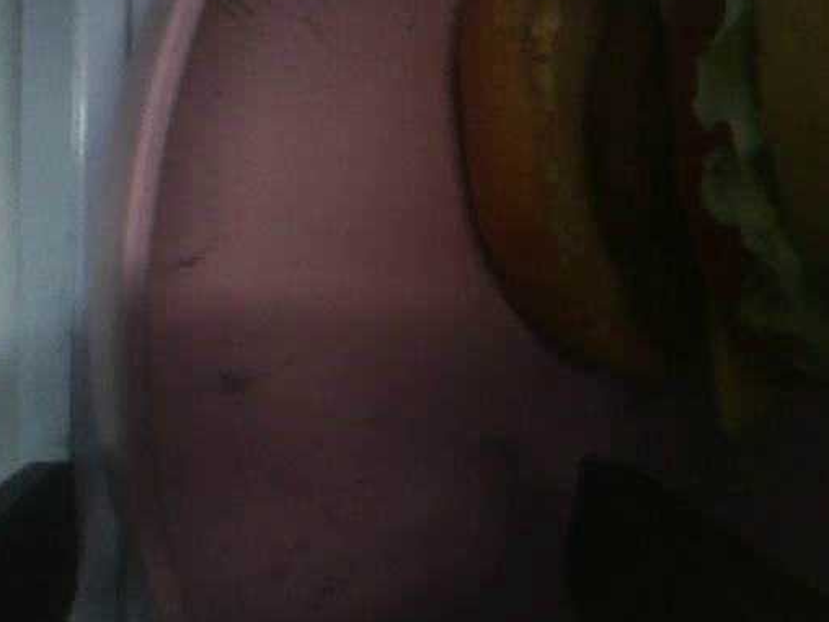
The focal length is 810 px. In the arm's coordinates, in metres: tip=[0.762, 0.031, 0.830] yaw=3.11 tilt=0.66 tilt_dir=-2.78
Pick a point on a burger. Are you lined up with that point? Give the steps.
Burger: pixel (651, 90)
Where the gripper would land if lowered straight down: (262, 488)
Error right in the picture: about 0.058 m
Error up in the picture: about 0.065 m
Picture right, in the arm's axes = (cos(yaw), sin(yaw)) = (cos(3.11), sin(3.11)) = (-1.000, 0.032)
Picture up, in the arm's axes = (-sin(yaw), cos(yaw)) = (-0.032, -1.000)
Move = error right * picture right + error up * picture up = 0.058 * (-1.000, 0.032) + 0.065 * (-0.032, -1.000) = (-0.060, -0.063) m
Goal = tip + move = (0.762, 0.031) + (-0.060, -0.063) = (0.702, -0.032) m
Length of the move = sqrt((-0.060)^2 + (-0.063)^2) = 0.087 m
Lined up (within 0.02 m)? 0.087 >= 0.02, so no
